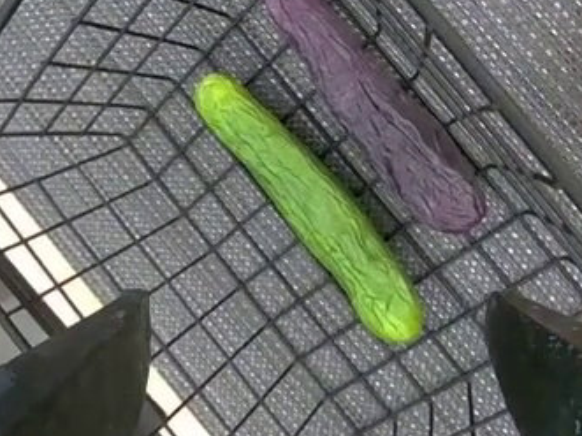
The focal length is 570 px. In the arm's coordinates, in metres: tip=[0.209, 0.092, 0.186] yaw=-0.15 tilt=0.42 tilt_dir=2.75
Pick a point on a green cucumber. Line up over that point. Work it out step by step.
Green cucumber: pixel (331, 225)
Spot straight below the gripper: (445, 168)
Error right in the picture ≈ -0.051 m
Error up in the picture ≈ -0.031 m
Picture right, in the arm's axes = (cos(yaw), sin(yaw)) = (cos(-0.15), sin(-0.15)) = (0.989, -0.149)
Picture up, in the arm's axes = (-sin(yaw), cos(yaw)) = (0.149, 0.989)
Move = error right × picture right + error up × picture up = -0.051 × (0.989, -0.149) + (-0.031) × (0.149, 0.989) = (-0.055, -0.023) m
Goal = tip + move = (0.209, 0.092) + (-0.055, -0.023) = (0.154, 0.069) m
Length of the move = √((-0.055)² + (-0.023)²) = 0.060 m
Lined up before the move (within 0.02 m)? 0.060 ≥ 0.02, so no
